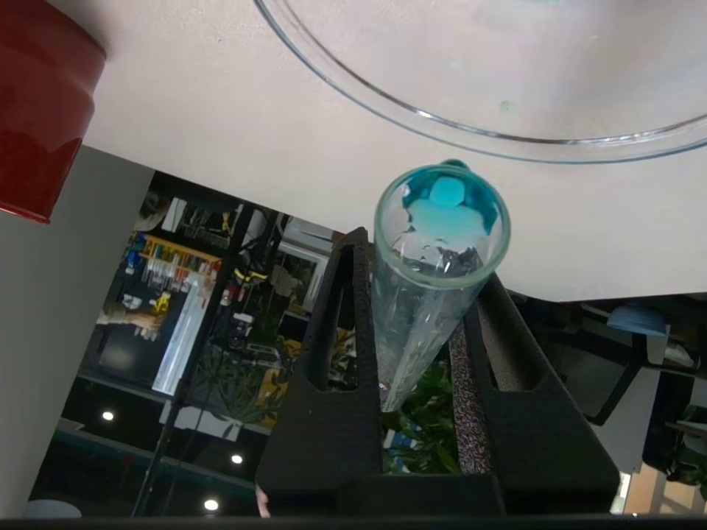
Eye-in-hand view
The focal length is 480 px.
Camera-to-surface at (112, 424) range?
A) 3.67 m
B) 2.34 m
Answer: A)
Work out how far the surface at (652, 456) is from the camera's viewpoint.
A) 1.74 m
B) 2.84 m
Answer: B)
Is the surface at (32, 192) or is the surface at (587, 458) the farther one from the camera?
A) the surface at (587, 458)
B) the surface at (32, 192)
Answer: B)
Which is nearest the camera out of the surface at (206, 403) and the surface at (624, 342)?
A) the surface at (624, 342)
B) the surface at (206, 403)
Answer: A)
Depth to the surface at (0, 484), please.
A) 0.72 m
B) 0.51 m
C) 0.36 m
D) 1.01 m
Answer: A)
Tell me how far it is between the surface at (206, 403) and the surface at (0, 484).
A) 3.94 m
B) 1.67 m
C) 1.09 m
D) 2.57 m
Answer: D)
